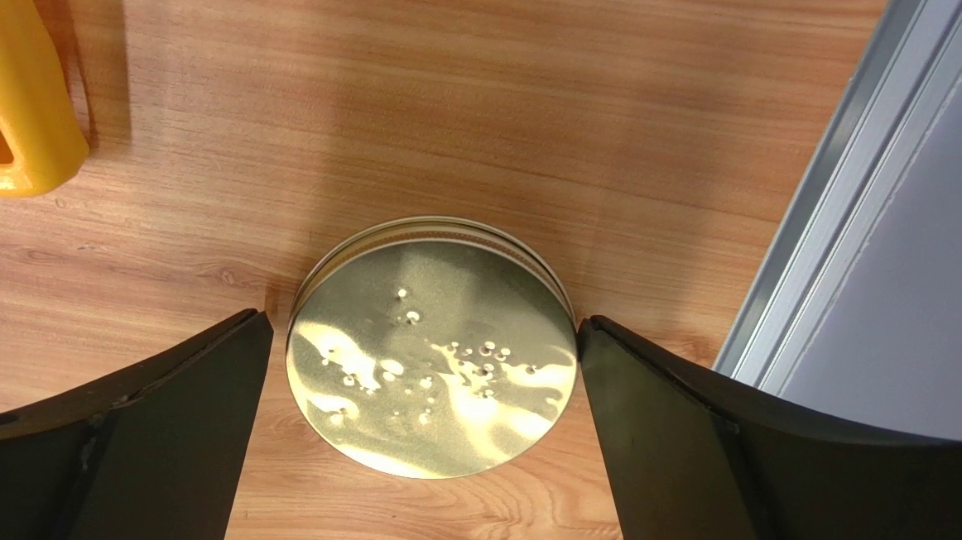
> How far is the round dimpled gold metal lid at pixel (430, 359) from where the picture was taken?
0.144 m
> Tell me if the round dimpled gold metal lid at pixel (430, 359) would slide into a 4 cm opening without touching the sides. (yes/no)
no
